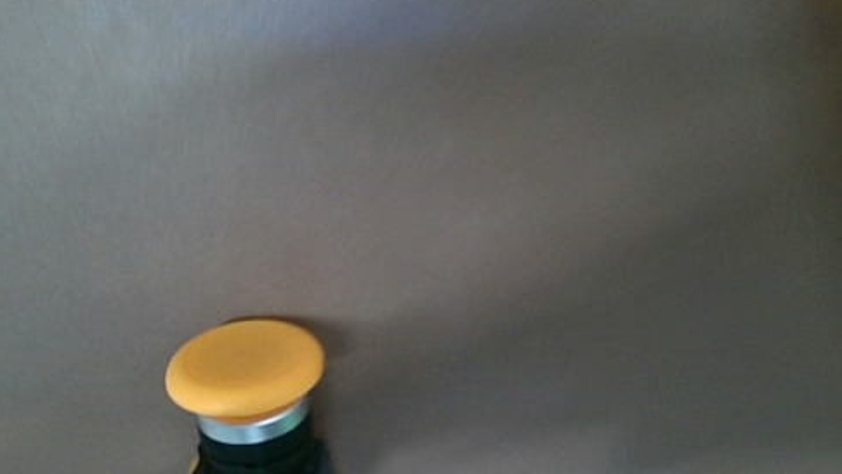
> What width must the gripper clear to close on the yellow button? Use centimetres. Reply in plain English.
Close to 3.8 cm.
> Where along the depth axis is the yellow button, counting from the camera? Use centimetres. Reply in plain English.
It's 16.5 cm away.
